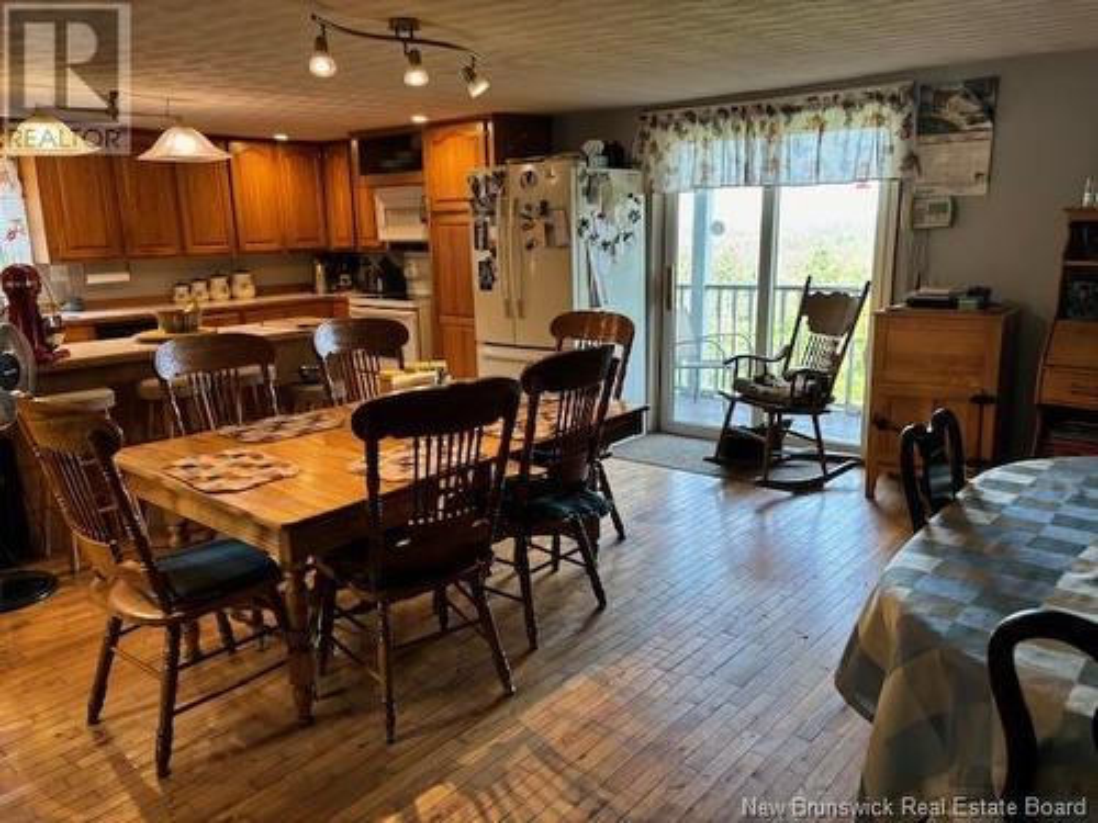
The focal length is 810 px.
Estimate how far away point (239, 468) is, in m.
2.35
